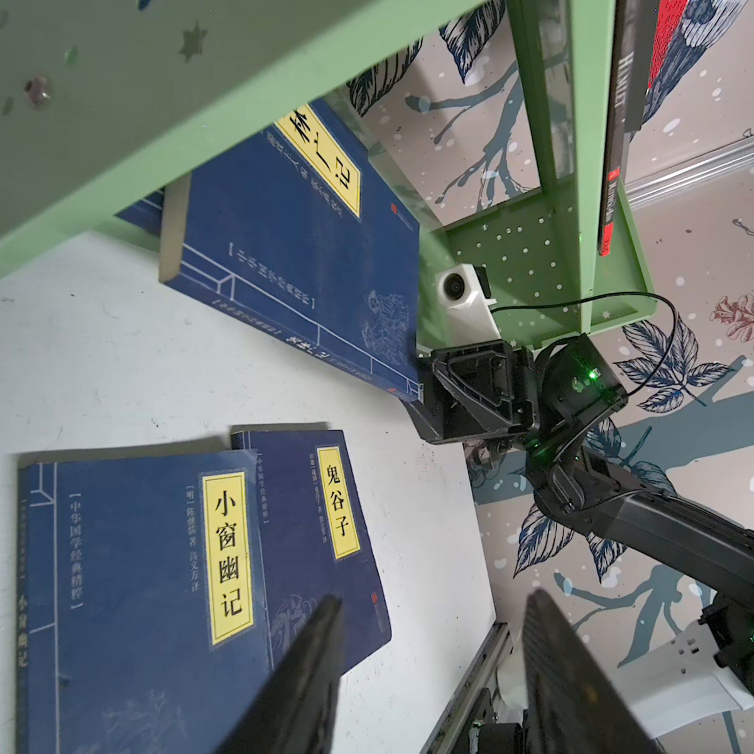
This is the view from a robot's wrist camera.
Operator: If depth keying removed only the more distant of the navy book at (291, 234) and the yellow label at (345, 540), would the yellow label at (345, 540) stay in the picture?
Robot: no
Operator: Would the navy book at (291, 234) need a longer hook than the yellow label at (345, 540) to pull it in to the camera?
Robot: no
